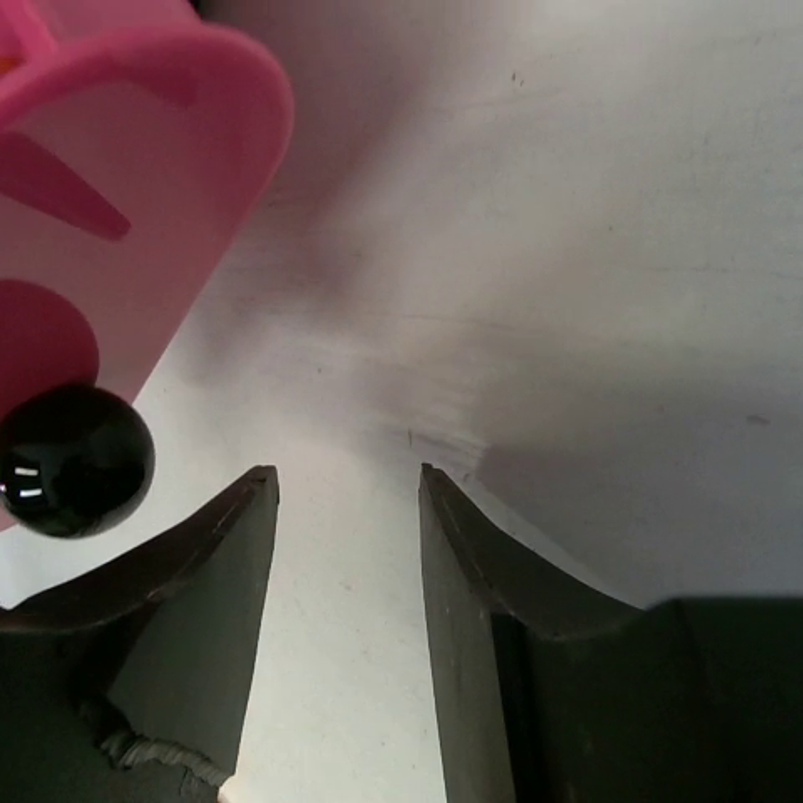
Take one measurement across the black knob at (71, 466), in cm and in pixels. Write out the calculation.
True size ≈ 2.9 cm
Endpoints: (71, 385), (71, 537)
Apparent size = 537 − 385 = 152 px
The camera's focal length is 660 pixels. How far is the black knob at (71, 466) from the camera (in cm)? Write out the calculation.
Distance from the camera = focal length × true size / apparent size = 660 × 2.9 / 152 = 12.6 cm
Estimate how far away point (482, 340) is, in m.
0.142
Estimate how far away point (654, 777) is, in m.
0.036
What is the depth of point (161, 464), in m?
0.293
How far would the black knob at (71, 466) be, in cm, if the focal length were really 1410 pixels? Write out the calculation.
Distance from the camera = focal length × true size / apparent size = 1410 × 2.9 / 152 = 26.9 cm
